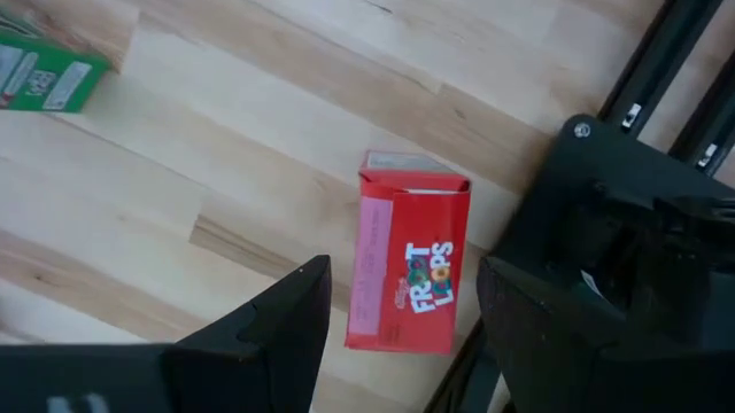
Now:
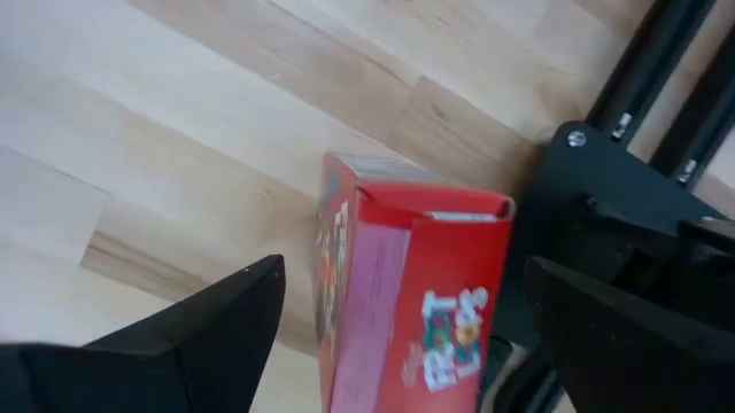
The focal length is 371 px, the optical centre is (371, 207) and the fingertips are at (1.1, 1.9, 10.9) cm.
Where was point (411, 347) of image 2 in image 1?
[400, 281]
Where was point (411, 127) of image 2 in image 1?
[436, 127]
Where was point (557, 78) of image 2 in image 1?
[569, 76]
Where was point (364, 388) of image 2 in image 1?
[370, 310]
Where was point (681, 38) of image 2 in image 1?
[689, 31]
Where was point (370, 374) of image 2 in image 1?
[373, 300]
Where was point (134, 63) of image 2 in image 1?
[221, 90]
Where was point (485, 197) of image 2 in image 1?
[450, 177]
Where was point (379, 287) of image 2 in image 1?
[376, 240]
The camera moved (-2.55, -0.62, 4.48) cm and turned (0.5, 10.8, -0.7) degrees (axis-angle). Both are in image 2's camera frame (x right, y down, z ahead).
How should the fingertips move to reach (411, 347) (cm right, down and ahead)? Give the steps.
Same point in image 1: (400, 281)
Lens distortion: small
Without the rotation = (400, 281) rotated by (-0.5, -10.8, 0.7) degrees = (329, 285)
Disparity in x = 329 - 411 = -82 px
Pixels from centre = 329 - 371 = -42 px
Depth = (focal length * move right - pixels from centre * move ahead) / disparity = (371 * (-2.55) - (-42) * 4.48) / (-82) = (-946.05 - (-188.16)) / (-82) = -757.89 / (-82) = 9.2 cm
Right of the camera = (x - centre x) * depth / focal length = (411 - 371) * 9.2 / 371 = 1.0 cm
Down from the camera = (y - centre y) * depth / focal length = (347 - 207) * 9.2 / 371 = 3.5 cm
Offset = (right, down, depth) - fingertips = (1.0, 3.5, 9.2) - (1.1, 1.9, 10.9) = (-0.1, 1.6, -1.7) cm
Is that point where the fingertips would close? yes
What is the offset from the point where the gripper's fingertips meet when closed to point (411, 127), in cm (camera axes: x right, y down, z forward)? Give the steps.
Same point in image 1: (436, 127)
Lens distortion: small
Without the rotation = (436, 127) rotated by (-0.5, -10.8, 0.7) degrees = (366, 132)
Disparity in x = 366 - 411 = -45 px
Pixels from centre = 366 - 371 = -5 px
Depth = (focal length * move right - pixels from centre * move ahead) / disparity = (371 * (-2.55) - (-5) * 4.48) / (-45) = (-946.05 - (-22.4)) / (-45) = -923.65 / (-45) = 20.5 cm
Right of the camera = (x - centre x) * depth / focal length = (411 - 371) * 20.5 / 371 = 2.2 cm
Down from the camera = (y - centre y) * depth / focal length = (127 - 207) * 20.5 / 371 = -4.4 cm
Offset = (right, down, depth) - fingertips = (2.2, -4.4, 20.5) - (1.1, 1.9, 10.9) = (1.1, -6.3, 9.6) cm
Is that point where the fingertips would close? no
